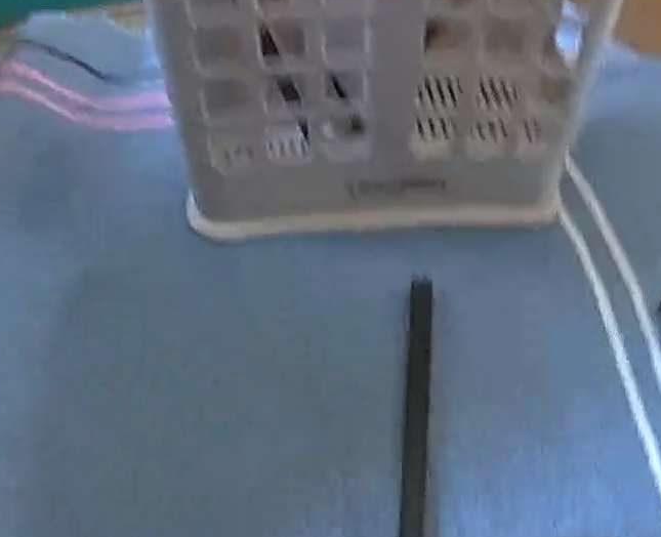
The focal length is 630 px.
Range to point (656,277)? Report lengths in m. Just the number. 0.216
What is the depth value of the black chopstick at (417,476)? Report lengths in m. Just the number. 0.158
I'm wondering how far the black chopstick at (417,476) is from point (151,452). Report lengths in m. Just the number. 0.074
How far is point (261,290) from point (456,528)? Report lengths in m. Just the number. 0.099
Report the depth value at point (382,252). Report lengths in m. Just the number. 0.218
